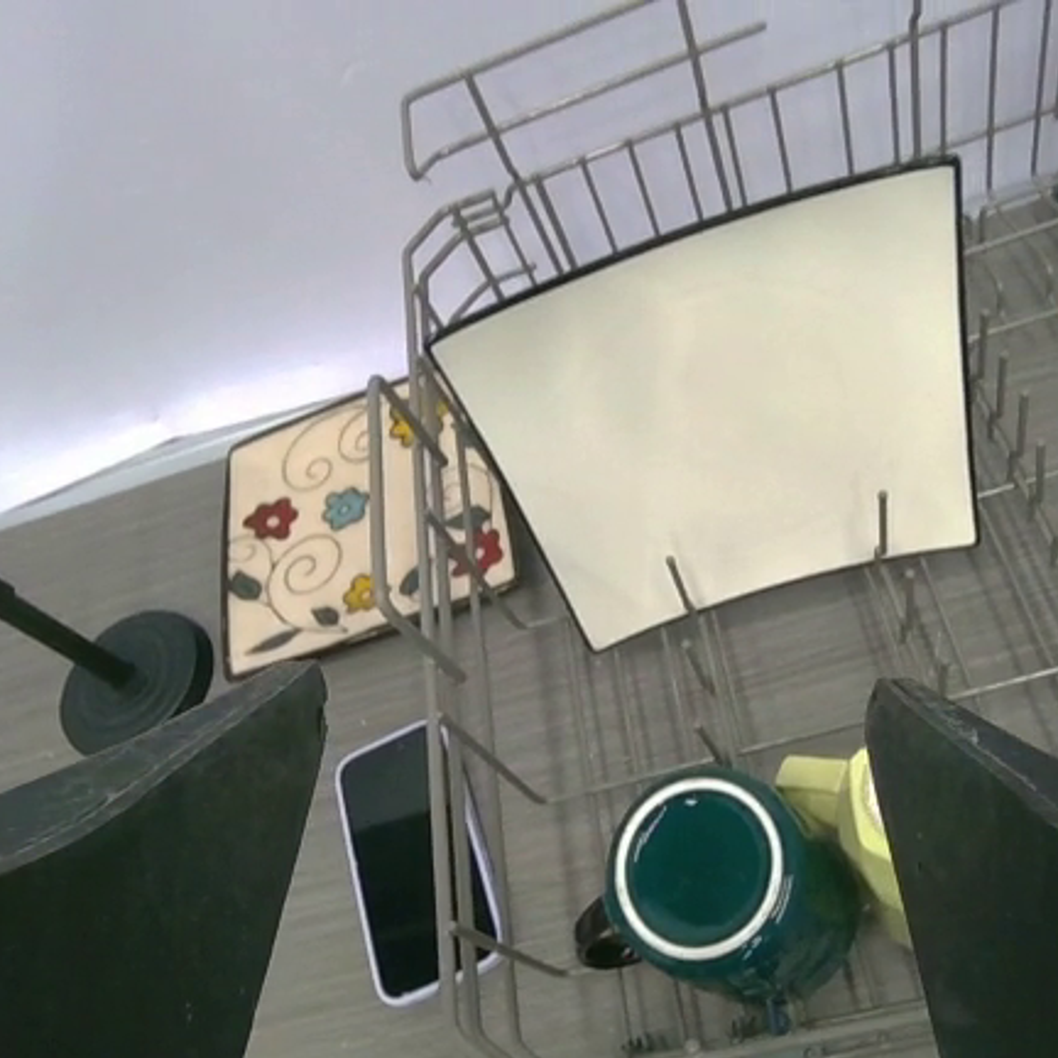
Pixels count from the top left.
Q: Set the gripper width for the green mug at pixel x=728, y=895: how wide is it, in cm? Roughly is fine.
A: around 11 cm
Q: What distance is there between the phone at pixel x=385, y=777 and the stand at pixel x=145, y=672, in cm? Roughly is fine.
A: around 21 cm
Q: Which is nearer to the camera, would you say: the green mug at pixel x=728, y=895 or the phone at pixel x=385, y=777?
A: the green mug
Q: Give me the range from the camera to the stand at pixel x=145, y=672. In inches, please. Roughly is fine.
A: around 25 in
